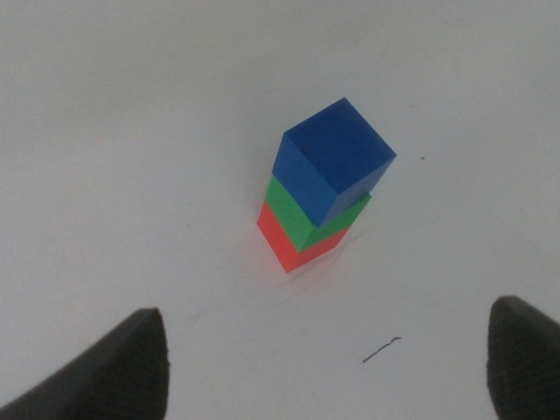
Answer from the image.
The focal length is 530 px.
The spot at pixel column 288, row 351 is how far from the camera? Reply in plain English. 39.9 cm, roughly.
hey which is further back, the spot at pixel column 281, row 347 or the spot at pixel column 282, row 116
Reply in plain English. Looks like the spot at pixel column 282, row 116.
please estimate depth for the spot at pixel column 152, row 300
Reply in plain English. It's 40.6 cm away.
